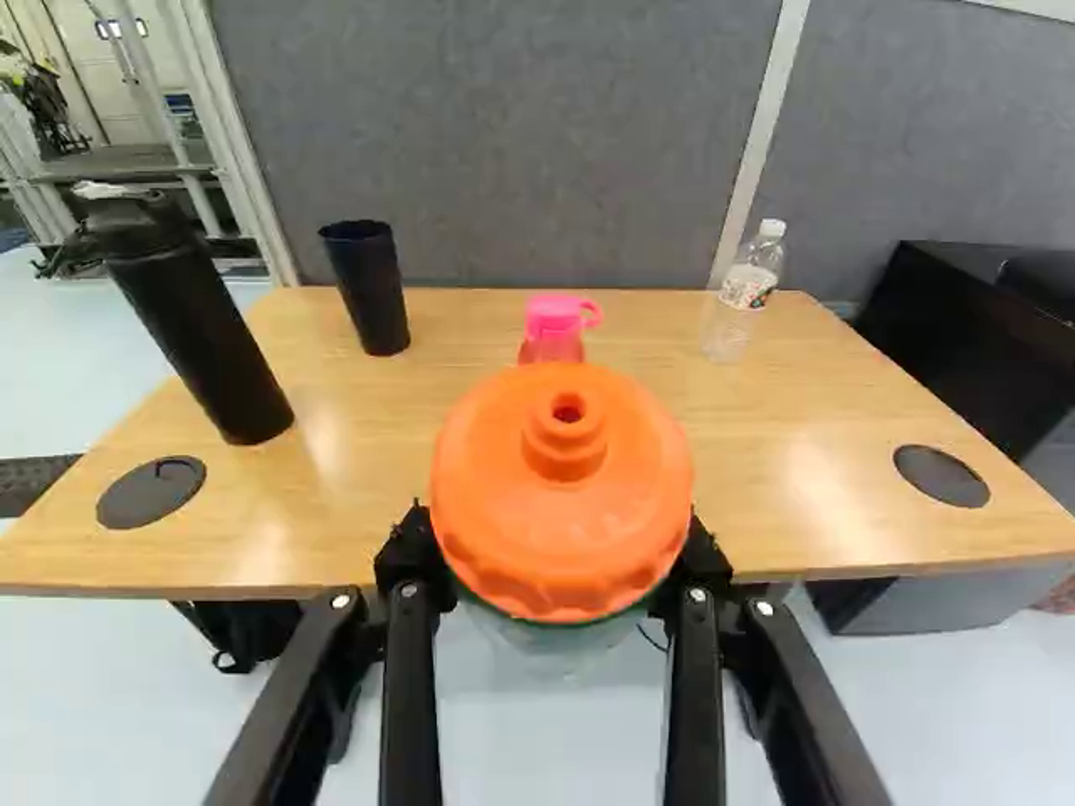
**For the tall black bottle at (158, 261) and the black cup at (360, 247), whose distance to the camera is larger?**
black cup

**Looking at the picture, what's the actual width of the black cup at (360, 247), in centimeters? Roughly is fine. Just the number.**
8

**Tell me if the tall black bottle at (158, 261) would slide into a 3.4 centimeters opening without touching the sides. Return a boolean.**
False

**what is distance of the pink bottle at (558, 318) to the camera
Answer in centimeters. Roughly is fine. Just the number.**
33

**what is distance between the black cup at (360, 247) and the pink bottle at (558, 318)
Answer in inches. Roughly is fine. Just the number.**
12

